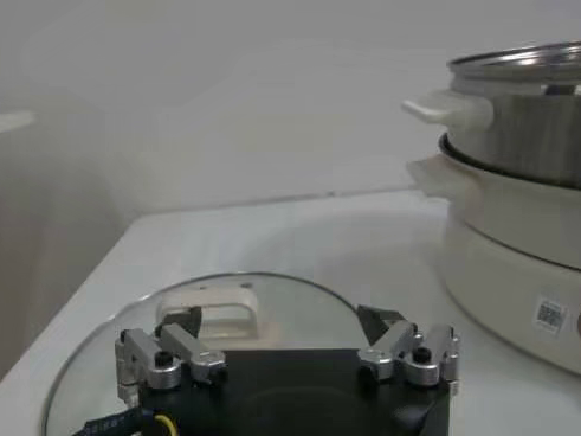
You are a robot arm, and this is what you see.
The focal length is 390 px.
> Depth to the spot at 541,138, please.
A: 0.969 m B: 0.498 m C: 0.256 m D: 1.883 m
C: 0.256 m
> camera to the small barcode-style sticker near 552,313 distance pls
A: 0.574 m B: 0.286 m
B: 0.286 m
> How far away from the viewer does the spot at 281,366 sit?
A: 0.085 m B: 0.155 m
B: 0.155 m
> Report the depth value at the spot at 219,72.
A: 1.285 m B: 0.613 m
B: 0.613 m
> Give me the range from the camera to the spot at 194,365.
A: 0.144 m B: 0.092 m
A: 0.144 m
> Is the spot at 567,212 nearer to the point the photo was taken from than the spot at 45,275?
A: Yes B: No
A: Yes
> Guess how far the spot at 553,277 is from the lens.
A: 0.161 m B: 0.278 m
B: 0.278 m
